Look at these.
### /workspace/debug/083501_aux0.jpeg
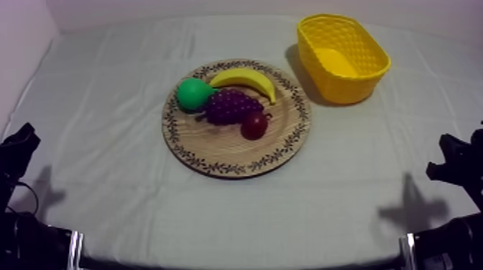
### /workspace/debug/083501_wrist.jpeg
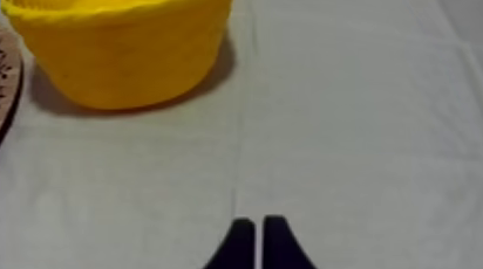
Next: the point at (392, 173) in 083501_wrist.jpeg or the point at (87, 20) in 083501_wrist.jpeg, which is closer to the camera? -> the point at (87, 20) in 083501_wrist.jpeg
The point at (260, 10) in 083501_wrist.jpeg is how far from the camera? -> approx. 46.2 cm
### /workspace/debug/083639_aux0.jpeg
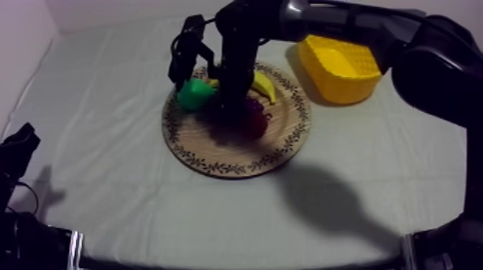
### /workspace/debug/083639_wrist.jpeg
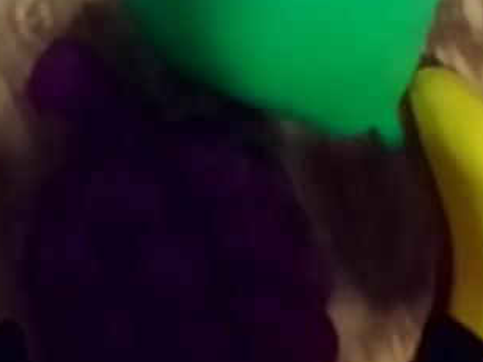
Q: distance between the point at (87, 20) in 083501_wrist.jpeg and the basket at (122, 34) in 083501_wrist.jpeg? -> approx. 2.6 cm
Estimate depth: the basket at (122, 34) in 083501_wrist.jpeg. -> approx. 28.4 cm
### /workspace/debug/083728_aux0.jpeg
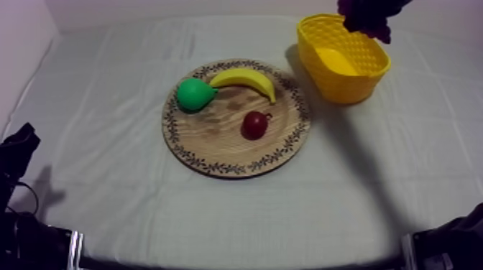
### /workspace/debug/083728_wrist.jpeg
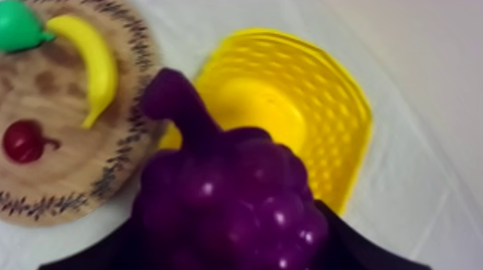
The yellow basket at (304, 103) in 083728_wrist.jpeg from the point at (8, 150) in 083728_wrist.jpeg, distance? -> approx. 34.6 cm
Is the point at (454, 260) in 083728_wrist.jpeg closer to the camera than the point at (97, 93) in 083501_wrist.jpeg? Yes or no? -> no
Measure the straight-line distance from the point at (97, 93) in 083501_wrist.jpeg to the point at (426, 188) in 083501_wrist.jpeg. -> approx. 25.6 cm
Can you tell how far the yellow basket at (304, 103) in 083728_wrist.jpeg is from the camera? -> approx. 37.4 cm
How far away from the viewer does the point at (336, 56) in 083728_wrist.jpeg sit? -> approx. 42.6 cm
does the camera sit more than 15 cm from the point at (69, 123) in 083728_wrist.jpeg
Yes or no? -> yes
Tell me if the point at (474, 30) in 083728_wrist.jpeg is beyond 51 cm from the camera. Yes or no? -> no
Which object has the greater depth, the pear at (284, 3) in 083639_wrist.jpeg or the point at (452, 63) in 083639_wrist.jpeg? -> the point at (452, 63) in 083639_wrist.jpeg
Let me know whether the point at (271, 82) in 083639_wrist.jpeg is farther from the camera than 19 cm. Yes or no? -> no
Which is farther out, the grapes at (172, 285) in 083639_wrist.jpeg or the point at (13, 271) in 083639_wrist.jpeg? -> the point at (13, 271) in 083639_wrist.jpeg
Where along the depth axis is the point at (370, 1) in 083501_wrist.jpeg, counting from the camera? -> approx. 48.9 cm
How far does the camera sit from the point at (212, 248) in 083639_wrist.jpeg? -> approx. 11.5 cm
